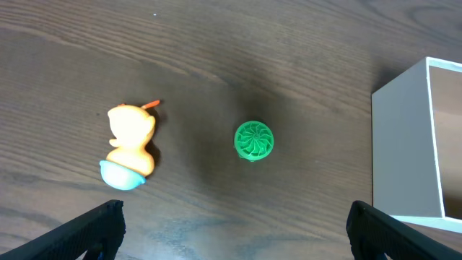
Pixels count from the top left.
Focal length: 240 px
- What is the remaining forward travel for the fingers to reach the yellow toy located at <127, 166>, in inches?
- 5.8 in or so.
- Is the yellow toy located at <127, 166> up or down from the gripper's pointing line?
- In gripper coordinates, the vertical direction toward the yellow toy located at <127, 166> is down.
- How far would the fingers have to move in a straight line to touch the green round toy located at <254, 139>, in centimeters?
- The fingertips are 20.8 cm from the green round toy located at <254, 139>.
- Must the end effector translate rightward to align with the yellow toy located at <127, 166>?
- No
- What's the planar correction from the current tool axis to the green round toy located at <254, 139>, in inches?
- Aligning the claw with the green round toy located at <254, 139> in the gripper's own frame takes 1.1 in to the right and 2.8 in down.
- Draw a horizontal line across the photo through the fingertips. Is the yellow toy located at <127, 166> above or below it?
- In the photo, the yellow toy located at <127, 166> is above the fingertips.
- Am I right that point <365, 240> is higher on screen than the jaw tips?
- No.
